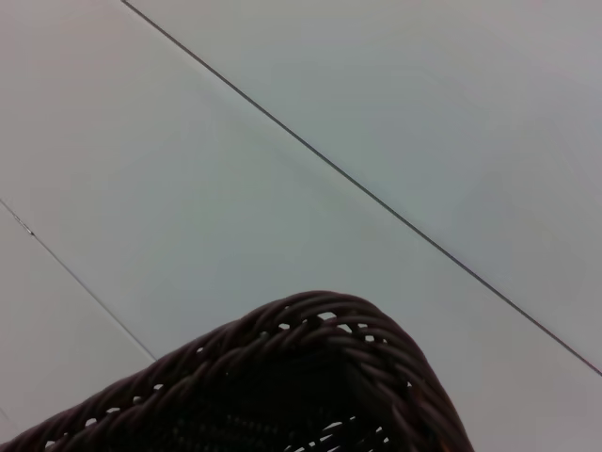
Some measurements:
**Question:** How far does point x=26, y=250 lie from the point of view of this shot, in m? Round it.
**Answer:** 0.80 m

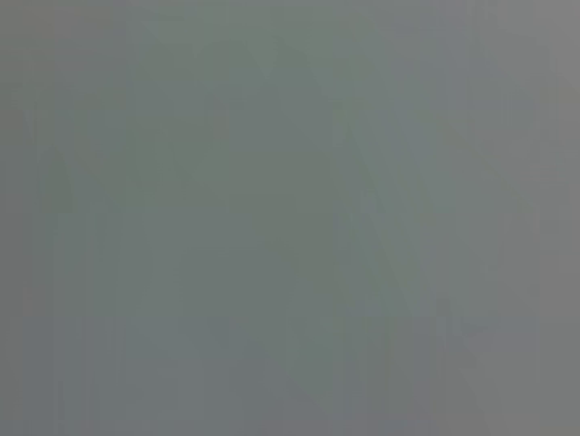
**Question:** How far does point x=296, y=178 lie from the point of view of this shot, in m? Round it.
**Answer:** 0.38 m

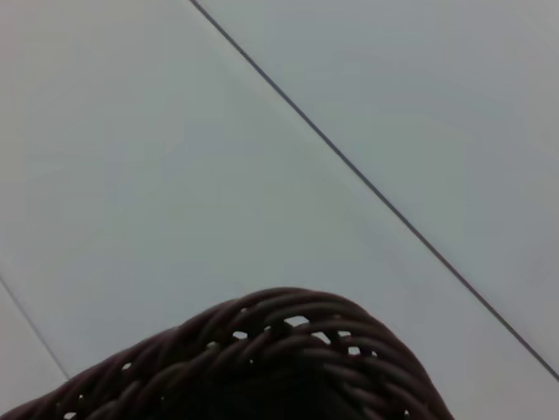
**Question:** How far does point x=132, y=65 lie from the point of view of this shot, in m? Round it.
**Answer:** 0.68 m

